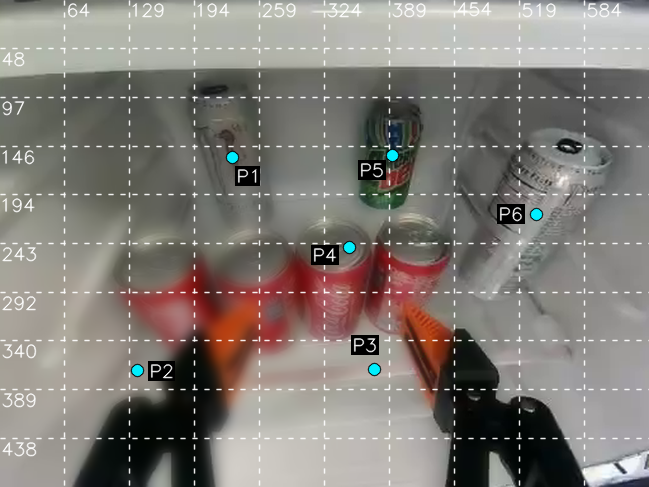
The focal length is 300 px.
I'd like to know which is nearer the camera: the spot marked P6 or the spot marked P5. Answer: the spot marked P6
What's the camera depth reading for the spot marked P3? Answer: 26.0 cm
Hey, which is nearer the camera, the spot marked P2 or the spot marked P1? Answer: the spot marked P2
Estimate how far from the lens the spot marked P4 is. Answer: 22.2 cm
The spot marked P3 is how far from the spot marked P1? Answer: 24.1 cm
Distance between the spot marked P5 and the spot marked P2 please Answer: 32.8 cm
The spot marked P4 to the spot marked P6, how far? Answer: 14.5 cm
